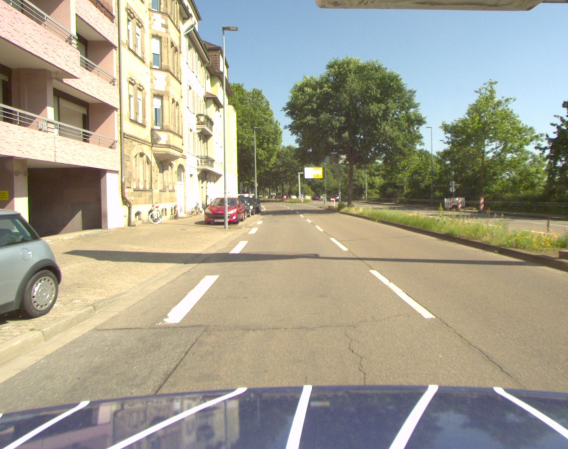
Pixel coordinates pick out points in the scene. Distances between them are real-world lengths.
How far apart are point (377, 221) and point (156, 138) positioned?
13097 millimetres

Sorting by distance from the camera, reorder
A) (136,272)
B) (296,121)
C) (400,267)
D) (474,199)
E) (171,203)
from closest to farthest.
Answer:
(400,267), (136,272), (171,203), (296,121), (474,199)

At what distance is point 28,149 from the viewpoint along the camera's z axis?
11458 millimetres

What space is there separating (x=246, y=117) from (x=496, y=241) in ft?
195

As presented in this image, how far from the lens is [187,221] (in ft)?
79.7

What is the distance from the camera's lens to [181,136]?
23558 millimetres

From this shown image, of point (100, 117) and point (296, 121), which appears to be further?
point (296, 121)

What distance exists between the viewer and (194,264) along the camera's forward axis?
402 inches

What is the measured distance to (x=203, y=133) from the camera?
34160mm

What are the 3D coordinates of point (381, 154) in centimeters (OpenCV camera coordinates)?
(835, -600, 3085)

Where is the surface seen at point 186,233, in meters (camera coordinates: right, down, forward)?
(-4.34, 0.36, 17.13)

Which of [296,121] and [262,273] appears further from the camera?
[296,121]

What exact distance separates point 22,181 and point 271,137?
5497 cm

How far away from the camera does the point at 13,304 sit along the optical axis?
463 cm

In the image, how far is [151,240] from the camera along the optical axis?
1434 centimetres

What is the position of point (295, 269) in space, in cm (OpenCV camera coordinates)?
(30, 103, 871)

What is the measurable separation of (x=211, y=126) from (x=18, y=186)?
22.9m

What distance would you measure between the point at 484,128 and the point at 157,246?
33.3 metres

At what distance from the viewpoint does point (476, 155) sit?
41.8 m

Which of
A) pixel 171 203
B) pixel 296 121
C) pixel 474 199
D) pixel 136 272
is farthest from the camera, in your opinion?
pixel 474 199

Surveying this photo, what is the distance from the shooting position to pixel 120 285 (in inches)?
305

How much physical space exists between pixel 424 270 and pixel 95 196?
14.8 meters
